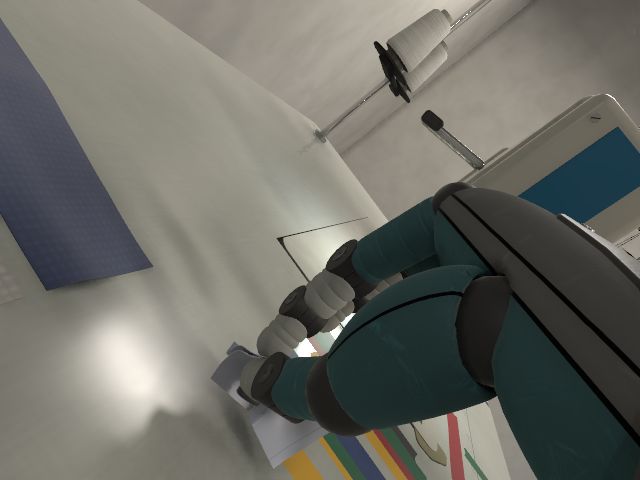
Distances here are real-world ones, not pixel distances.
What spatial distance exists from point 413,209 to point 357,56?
2.06 meters

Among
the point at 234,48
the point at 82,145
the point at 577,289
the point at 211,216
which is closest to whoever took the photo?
the point at 577,289

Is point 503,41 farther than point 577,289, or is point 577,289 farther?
point 503,41

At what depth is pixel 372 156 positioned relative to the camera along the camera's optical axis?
11.416 ft

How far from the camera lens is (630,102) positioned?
3.07 m

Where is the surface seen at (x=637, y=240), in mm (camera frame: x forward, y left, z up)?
(3122, -2119, -3)

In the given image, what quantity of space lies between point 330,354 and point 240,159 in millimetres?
288

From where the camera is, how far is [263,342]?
144 mm

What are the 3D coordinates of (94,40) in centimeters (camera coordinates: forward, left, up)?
(26.9, 13.0, 11.5)

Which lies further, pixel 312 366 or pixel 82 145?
pixel 82 145

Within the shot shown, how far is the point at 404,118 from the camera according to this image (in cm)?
340.6

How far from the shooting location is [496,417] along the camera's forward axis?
11.220 ft

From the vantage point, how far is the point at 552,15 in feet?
10.28

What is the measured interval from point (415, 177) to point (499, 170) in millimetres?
3191

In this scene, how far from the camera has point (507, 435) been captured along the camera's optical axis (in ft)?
11.19

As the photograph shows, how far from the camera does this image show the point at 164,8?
1038 millimetres

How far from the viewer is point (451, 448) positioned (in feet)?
1.14

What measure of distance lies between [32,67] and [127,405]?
14.9 cm

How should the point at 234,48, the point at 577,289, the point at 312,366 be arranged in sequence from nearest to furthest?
1. the point at 577,289
2. the point at 312,366
3. the point at 234,48

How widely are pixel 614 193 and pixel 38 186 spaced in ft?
1.01

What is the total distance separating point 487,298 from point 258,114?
0.51m

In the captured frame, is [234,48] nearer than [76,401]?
No

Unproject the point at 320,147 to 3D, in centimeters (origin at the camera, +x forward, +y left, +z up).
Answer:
(84.3, -0.1, 16.7)
